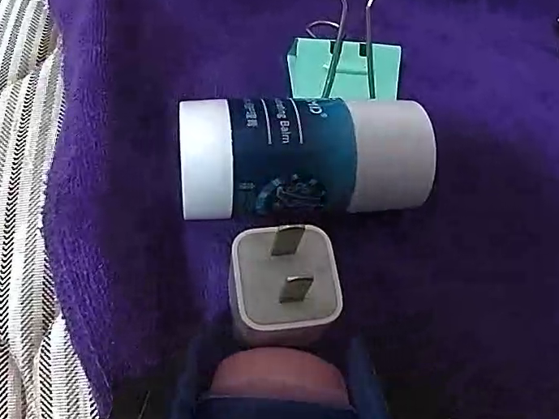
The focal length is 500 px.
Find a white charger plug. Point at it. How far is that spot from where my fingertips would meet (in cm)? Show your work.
Where the fingertips would meet: at (274, 341), depth ~ 13.1 cm
White charger plug: at (283, 288), depth ~ 12.2 cm
Forward = object depth - fingertip depth = 12.2 - 13.1 = -0.9 cm
Right of the fingertips ~ 0.2 cm
Down from the fingertips ~ -1.6 cm
Total distance = sqrt(forward**2 + right**2 + down**2) = sqrt((-0.9)**2 + 0.2**2 + (-1.6)**2) = 1.8 cm
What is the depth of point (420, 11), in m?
0.223
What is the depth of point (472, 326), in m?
0.154
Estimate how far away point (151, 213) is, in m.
0.140
